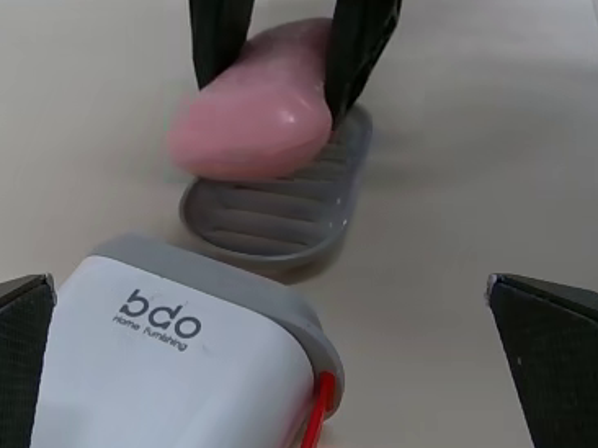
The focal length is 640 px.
(1) Width of the soap at (257,116) greater than 50 millimetres? Format: JSON
Solution: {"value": false}
(2) Can you tell how far the soap at (257,116) is from the camera in millimeters? Roughly is fine. Format: JSON
Solution: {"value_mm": 166}
(3) How much distance separates the camera from the grey ribbed tray at (280,198) in millimeters? Roughly is fine. Format: JSON
Solution: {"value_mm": 201}
